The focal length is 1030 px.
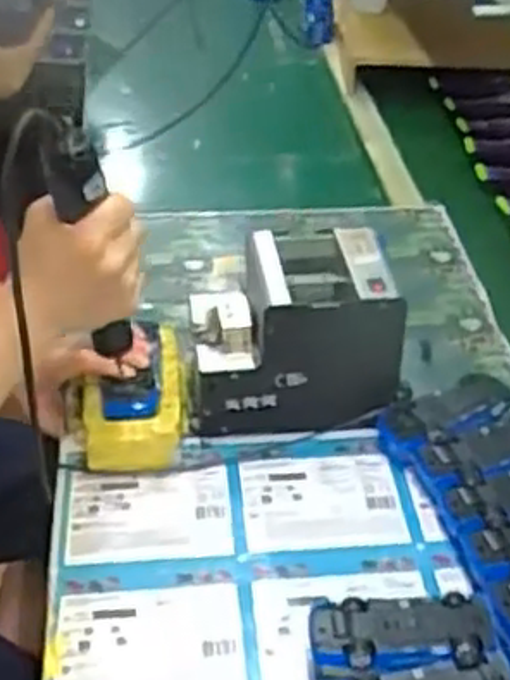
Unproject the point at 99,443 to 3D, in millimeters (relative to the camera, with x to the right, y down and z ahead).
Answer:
(-132, 88, 885)

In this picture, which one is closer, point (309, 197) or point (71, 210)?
point (71, 210)

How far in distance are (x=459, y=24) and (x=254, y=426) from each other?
944mm

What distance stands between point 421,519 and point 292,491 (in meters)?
0.112

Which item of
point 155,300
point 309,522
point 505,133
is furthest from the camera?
point 505,133

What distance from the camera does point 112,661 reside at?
2.429 ft

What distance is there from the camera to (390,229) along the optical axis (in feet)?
4.074

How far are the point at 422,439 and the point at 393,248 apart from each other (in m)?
0.373

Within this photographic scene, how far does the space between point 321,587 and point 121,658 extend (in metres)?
0.158

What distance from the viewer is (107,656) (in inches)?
29.29

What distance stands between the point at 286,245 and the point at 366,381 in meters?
0.158

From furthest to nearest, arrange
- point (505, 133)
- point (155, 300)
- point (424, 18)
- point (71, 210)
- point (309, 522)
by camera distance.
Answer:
point (424, 18) > point (505, 133) > point (155, 300) > point (309, 522) > point (71, 210)

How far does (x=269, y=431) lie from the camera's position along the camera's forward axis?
3.036ft

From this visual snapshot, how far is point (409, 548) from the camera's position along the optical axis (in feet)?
2.705

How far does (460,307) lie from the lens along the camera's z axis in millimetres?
1109

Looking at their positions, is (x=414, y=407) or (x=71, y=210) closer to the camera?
(x=71, y=210)

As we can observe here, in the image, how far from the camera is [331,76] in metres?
1.624

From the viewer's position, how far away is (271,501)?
869 millimetres

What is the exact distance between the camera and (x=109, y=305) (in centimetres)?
75.5

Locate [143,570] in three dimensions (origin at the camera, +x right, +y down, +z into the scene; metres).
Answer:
(-0.086, 0.180, 0.810)

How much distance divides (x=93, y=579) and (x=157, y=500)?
0.093 m

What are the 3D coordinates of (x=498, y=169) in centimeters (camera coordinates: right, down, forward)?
(32.1, -22.4, 134.1)

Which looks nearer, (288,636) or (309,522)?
(288,636)
